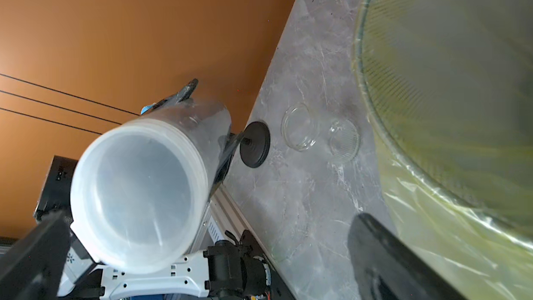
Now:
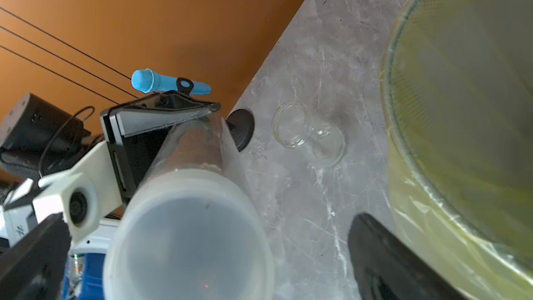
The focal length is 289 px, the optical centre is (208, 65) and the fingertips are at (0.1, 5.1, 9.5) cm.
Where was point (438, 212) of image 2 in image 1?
[423, 188]
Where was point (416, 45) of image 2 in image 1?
[382, 29]
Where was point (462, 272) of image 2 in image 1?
[452, 242]
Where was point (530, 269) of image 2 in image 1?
[511, 228]
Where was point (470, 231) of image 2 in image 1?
[452, 200]
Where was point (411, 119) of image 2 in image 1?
[392, 101]
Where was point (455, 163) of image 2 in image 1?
[444, 135]
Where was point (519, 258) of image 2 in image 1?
[500, 218]
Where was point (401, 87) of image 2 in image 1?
[375, 73]
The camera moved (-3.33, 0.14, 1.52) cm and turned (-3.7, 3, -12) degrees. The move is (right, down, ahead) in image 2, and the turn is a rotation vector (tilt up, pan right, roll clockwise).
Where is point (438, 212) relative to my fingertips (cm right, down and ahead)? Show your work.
Same point in image 1: (423, 188)
Lens distortion: small
Corrected for the turn = (423, 188) rotated by (3.7, -3, 12) degrees = (369, 200)
Parallax in x = 369 - 438 = -69 px
Pixels from centre = 369 - 208 = 161 px
Depth = (focal length * move right - pixels from centre * move ahead) / parallax = (289 * (-3.33) - 161 * 1.52) / (-69) = (-962.37 - 244.72) / (-69) = -1207.09 / (-69) = 17.5 cm
Right of the camera: about 14.0 cm
Down from the camera: about 8.3 cm
Offset = (right, down, depth) - fingertips = (14.0, 8.3, 17.5) - (0.1, 5.1, 9.5) = (13.9, 3.2, 8.0) cm
Between the fingers? no
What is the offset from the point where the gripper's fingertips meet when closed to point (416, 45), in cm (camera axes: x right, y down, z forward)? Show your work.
Same point in image 1: (382, 29)
Lens distortion: small
Corrected for the turn = (382, 29) rotated by (3.7, -3, 12) degrees = (368, 46)
Parallax in x = 368 - 416 = -48 px
Pixels from centre = 368 - 208 = 160 px
Depth = (focal length * move right - pixels from centre * move ahead) / parallax = (289 * (-3.33) - 160 * 1.52) / (-48) = (-962.37 - 243.2) / (-48) = -1205.57 / (-48) = 25.1 cm
Right of the camera: about 18.2 cm
Down from the camera: about -1.6 cm
Offset = (right, down, depth) - fingertips = (18.2, -1.6, 25.1) - (0.1, 5.1, 9.5) = (18.1, -6.7, 15.6) cm
Between the fingers? no
